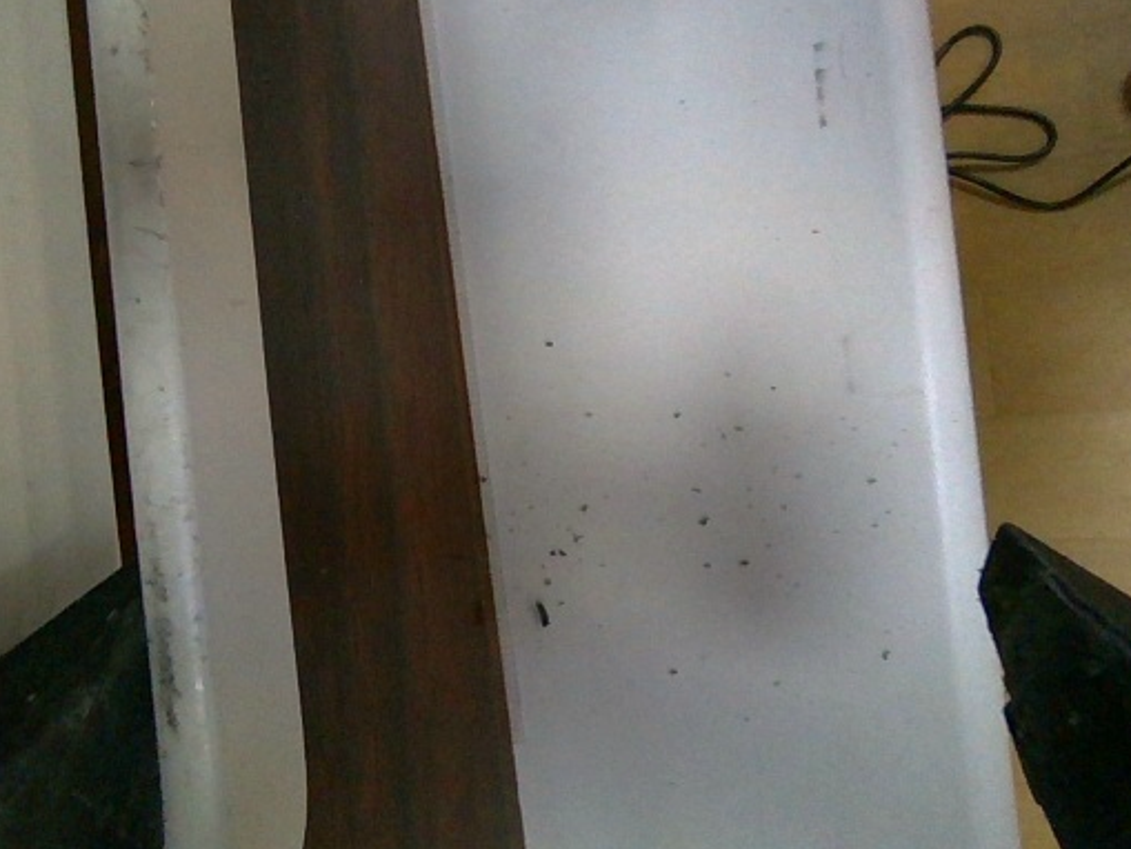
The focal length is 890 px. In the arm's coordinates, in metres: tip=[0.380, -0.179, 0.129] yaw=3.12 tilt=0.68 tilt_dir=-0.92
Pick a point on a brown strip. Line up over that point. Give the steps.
Brown strip: at (349, 394)
Spot straight below the gripper: (796, 454)
Offset right in the image: about -0.082 m
Offset up in the image: about 0.013 m
Image right, in the arm's axes = (cos(yaw), sin(yaw)) = (cos(3.12), sin(3.12)) = (-1.000, 0.022)
Image up, in the arm's axes = (-sin(yaw), cos(yaw)) = (-0.022, -1.000)
Move = offset right * image right + offset up * image up = -0.082 * (-1.000, 0.022) + 0.013 * (-0.022, -1.000) = (0.082, -0.015) m
Target = tip + move = (0.380, -0.179) + (0.082, -0.015) = (0.462, -0.194) m
Length of the move = sqrt(0.082^2 + (-0.015)^2) = 0.083 m
Lined up already (within 0.02 m)? 0.083 >= 0.02, so no
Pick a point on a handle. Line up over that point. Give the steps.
Handle: at (203, 394)
Spot straight below the gripper: (796, 454)
Offset right in the image: about -0.029 m
Offset up in the image: about 0.016 m
Image right, in the arm's axes = (cos(yaw), sin(yaw)) = (cos(3.12), sin(3.12)) = (-1.000, 0.022)
Image up, in the arm's axes = (-sin(yaw), cos(yaw)) = (-0.022, -1.000)
Move = offset right * image right + offset up * image up = -0.029 * (-1.000, 0.022) + 0.016 * (-0.022, -1.000) = (0.029, -0.017) m
Target = tip + move = (0.380, -0.179) + (0.029, -0.017) = (0.409, -0.196) m
Length of the move = sqrt(0.029^2 + (-0.017)^2) = 0.034 m
Lined up already (within 0.02 m)? 0.034 >= 0.02, so no
